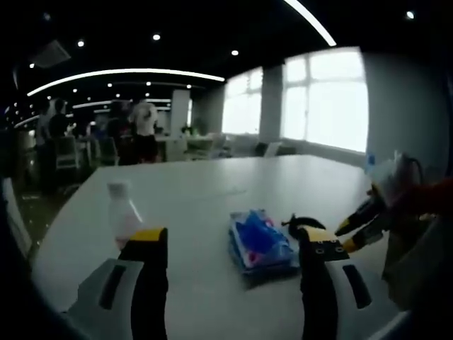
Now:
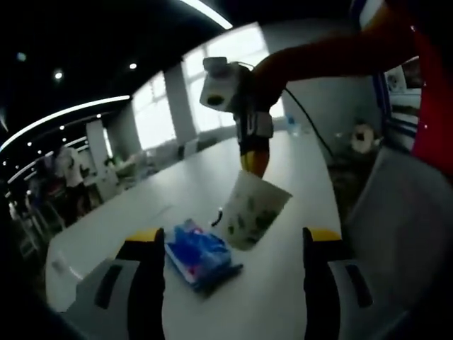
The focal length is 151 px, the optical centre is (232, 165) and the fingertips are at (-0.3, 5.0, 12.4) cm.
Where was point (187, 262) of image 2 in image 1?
[251, 247]
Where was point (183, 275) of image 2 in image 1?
[241, 257]
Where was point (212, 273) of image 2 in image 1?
[272, 265]
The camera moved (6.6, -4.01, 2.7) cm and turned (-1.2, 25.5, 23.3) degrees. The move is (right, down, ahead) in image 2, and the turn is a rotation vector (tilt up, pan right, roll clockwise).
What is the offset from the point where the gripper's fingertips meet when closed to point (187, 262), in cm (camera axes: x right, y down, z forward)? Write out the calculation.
Same point in image 1: (251, 247)
Lens distortion: too large to triangulate
Estimated depth ≈ 23.6 cm
Right of the camera ≈ -8.6 cm
Down from the camera ≈ 18.5 cm
Offset = (right, down, depth) - fingertips = (-8.6, 18.5, 23.6) - (-0.3, 5.0, 12.4) = (-8.3, 13.5, 11.2) cm
If I closed now, would that point be between the fingertips? no
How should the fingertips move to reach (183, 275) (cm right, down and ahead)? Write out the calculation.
Same point in image 1: (241, 257)
Lens distortion: too large to triangulate
Estimated depth ≈ 21.3 cm
Right of the camera ≈ -9.1 cm
Down from the camera ≈ 20.4 cm
Offset = (right, down, depth) - fingertips = (-9.1, 20.4, 21.3) - (-0.3, 5.0, 12.4) = (-8.8, 15.4, 8.9) cm
If I closed now, would that point be between the fingertips? no
